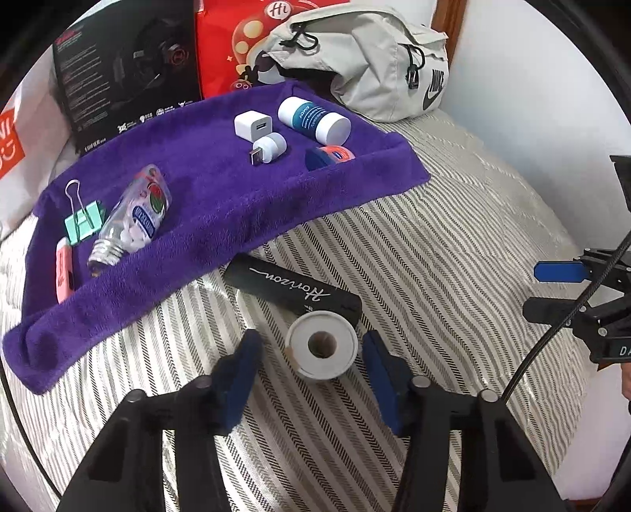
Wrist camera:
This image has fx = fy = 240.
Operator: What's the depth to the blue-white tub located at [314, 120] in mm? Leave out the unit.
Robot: 195
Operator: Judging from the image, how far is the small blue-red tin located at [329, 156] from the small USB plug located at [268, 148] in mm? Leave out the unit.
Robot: 51
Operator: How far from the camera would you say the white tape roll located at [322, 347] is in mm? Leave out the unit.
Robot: 102
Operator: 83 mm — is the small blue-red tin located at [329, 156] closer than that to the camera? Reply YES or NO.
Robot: NO
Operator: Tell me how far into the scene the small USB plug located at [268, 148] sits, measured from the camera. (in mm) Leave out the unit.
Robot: 179
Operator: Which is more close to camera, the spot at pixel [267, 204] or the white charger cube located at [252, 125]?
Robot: spot at pixel [267, 204]
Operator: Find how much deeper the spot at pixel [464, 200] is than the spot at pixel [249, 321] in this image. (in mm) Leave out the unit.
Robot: 78
